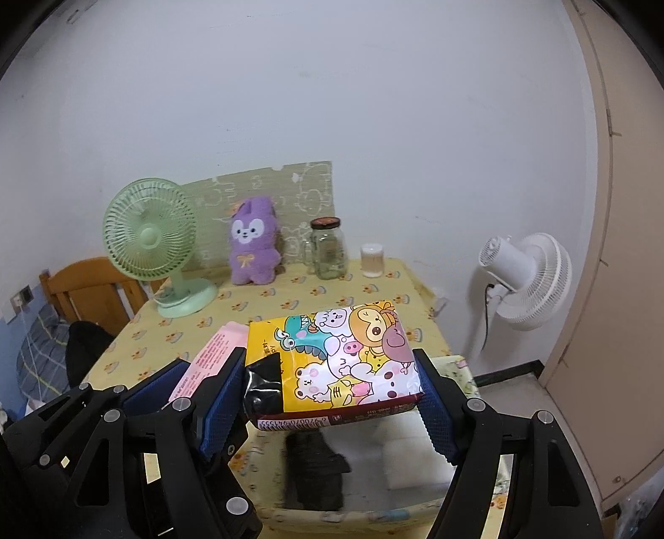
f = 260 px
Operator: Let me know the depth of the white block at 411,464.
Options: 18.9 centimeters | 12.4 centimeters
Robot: 18.9 centimeters
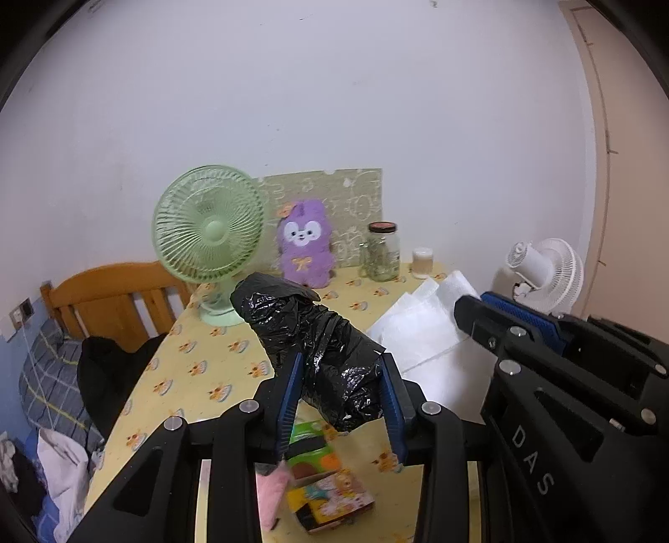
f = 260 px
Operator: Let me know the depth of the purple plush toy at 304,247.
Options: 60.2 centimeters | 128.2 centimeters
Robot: 60.2 centimeters
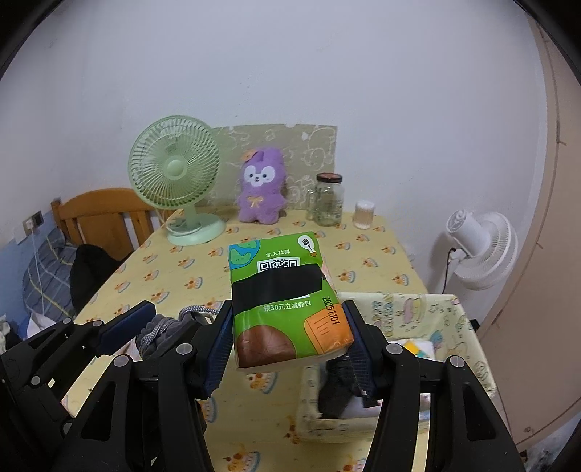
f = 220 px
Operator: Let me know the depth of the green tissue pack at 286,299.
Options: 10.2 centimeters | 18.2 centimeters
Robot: 10.2 centimeters
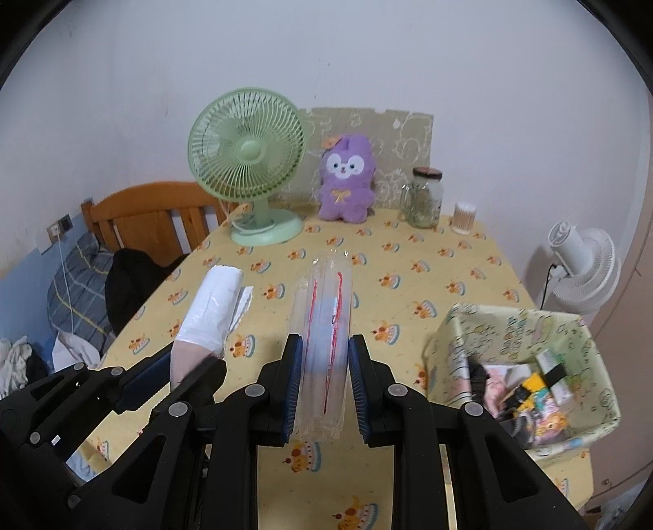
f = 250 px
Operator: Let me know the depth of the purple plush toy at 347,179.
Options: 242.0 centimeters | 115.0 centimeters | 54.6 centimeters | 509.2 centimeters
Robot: 54.6 centimeters
